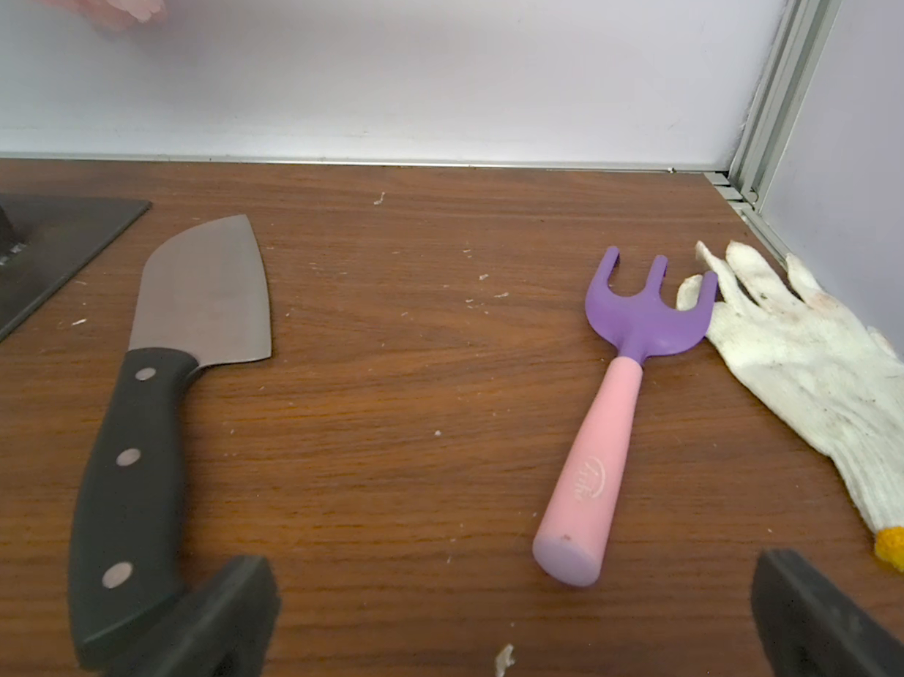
Moving forward 130 millimetres along where it's aimed, does the hand stay short of the black handle @ column 124, row 546?
Answer: No
Which way is the knife @ column 202, row 299 from the gripper, left or right?
Answer: Left
Depth of the knife @ column 202, row 299 from the viewer, in mm? Roughly is fine. Say it as you would aloud.
Answer: Three hundred millimetres
